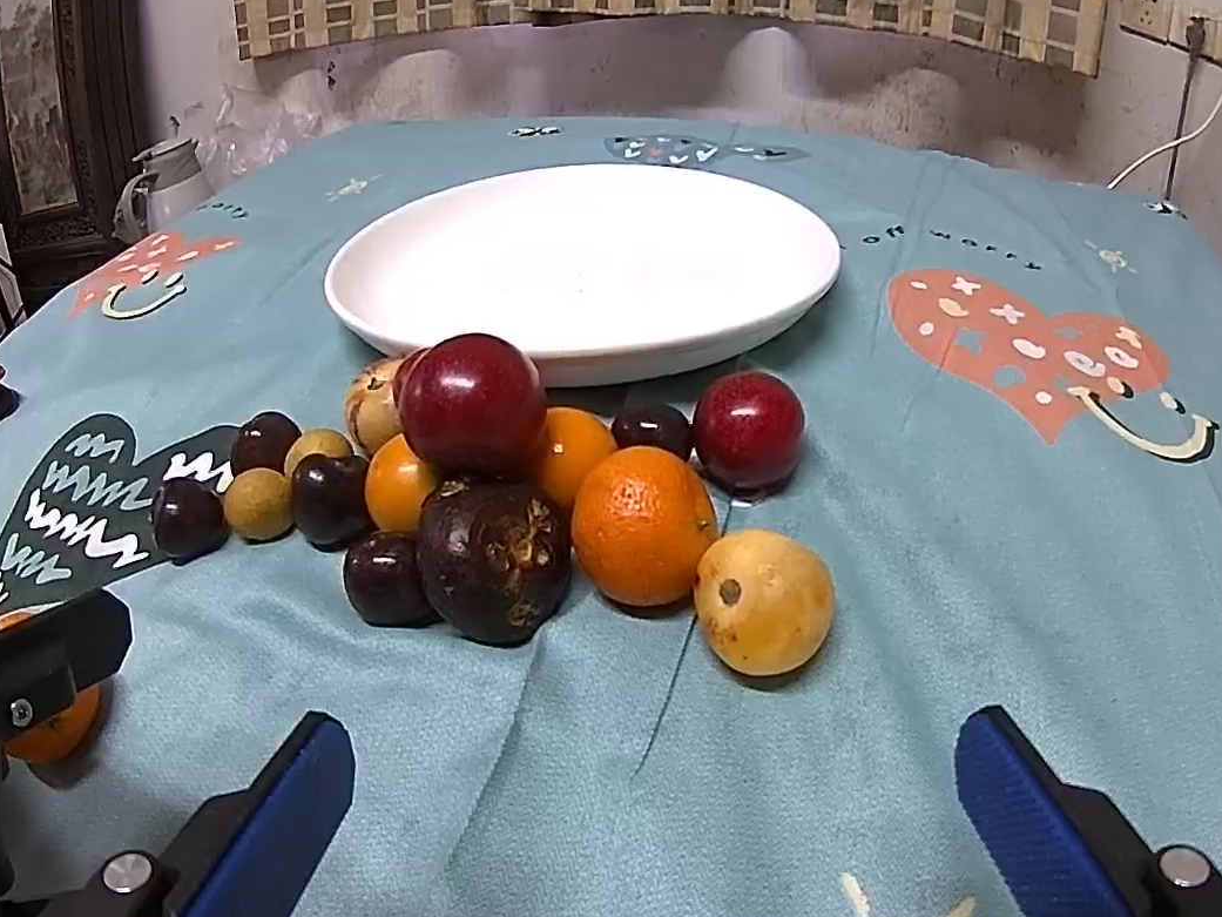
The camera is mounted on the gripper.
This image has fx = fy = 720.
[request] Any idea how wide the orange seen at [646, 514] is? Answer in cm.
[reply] 3.7 centimetres
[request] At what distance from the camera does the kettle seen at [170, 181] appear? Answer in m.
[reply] 0.800 metres
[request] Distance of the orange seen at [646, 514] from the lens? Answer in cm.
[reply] 19.0 centimetres
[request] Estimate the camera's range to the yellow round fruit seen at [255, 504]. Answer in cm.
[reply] 21.8 centimetres
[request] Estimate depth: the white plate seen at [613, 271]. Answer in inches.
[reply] 14.5 inches
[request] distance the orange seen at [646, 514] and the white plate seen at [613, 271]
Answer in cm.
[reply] 22.0 centimetres
